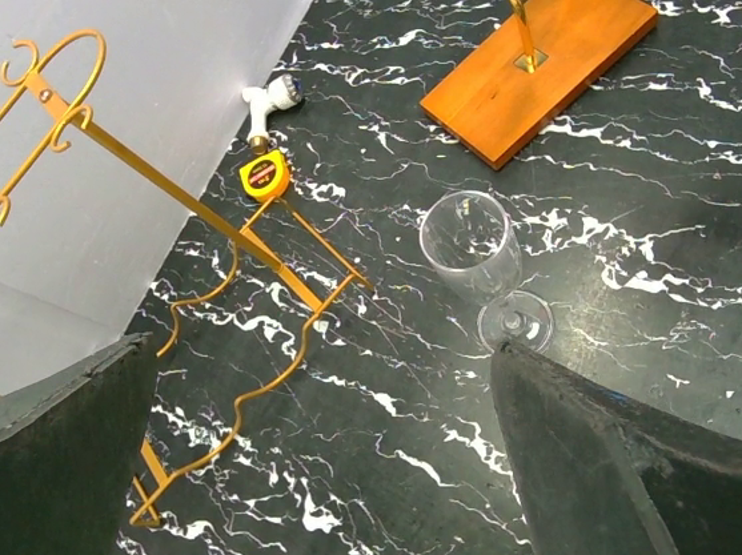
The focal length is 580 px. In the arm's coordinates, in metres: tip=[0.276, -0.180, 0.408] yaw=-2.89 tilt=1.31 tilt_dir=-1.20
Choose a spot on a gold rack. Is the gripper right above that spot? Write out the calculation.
Gold rack: pixel (68, 113)
Going straight down, the gripper lands at: (520, 473)
Offset right in the picture ≈ -0.197 m
Offset up in the picture ≈ 0.186 m
Picture right, in the arm's axes = (cos(yaw), sin(yaw)) = (cos(-2.89), sin(-2.89)) = (-0.969, -0.249)
Picture up, in the arm's axes = (-sin(yaw), cos(yaw)) = (0.249, -0.969)
Move = offset right × picture right + offset up × picture up = -0.197 × (-0.969, -0.249) + 0.186 × (0.249, -0.969) = (0.237, -0.131) m
Goal = tip + move = (0.276, -0.180) + (0.237, -0.131) = (0.513, -0.311) m
Distance to move = √(0.237² + (-0.131)²) = 0.271 m
Lined up (within 0.02 m)? 0.271 ≥ 0.02, so no
